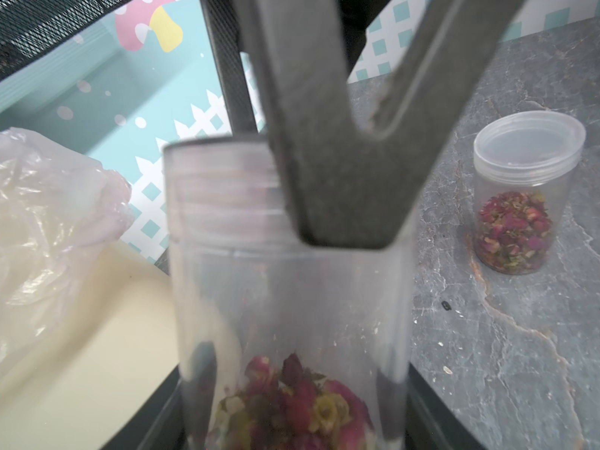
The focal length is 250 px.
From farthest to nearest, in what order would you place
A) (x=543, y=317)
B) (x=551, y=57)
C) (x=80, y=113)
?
(x=80, y=113), (x=551, y=57), (x=543, y=317)

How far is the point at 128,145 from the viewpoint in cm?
52.1

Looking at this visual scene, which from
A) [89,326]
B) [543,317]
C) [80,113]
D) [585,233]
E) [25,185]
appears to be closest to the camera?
[25,185]

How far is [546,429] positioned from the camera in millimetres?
168

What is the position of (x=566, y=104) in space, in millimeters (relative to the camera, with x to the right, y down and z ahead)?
(325, -139, 309)

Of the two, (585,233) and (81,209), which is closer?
(81,209)

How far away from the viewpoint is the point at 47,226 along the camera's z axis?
0.115m

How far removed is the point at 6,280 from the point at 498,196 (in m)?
0.281

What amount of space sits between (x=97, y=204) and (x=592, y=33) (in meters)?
0.622

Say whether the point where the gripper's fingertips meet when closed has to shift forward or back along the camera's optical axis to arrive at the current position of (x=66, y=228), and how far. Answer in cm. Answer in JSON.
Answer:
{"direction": "forward", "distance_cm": 2.3}

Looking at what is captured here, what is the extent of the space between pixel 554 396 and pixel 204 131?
718mm

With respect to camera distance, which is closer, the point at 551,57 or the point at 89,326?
the point at 89,326

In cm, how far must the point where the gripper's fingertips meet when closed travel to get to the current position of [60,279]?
11.8

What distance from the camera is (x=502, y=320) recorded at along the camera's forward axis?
21.2 cm

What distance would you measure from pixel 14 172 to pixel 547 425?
13.08 inches

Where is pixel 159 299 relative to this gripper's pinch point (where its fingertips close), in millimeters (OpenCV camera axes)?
(-109, 7, 101)

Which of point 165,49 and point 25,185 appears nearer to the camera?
point 25,185

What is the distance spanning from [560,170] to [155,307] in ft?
0.938

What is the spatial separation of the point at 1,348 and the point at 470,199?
1.249 feet

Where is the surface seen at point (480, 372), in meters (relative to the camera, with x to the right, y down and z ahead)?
(0.139, 0.106, 0.199)

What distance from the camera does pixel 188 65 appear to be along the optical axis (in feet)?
1.960

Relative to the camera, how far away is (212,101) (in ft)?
2.152

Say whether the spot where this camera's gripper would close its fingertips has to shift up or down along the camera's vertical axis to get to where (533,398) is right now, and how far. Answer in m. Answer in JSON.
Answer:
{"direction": "down", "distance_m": 0.064}

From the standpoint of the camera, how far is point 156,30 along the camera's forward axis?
536mm

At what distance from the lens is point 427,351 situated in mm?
222

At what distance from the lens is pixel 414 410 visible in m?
0.067

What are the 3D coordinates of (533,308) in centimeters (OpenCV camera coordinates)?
(18.8, 6.3, 20.8)
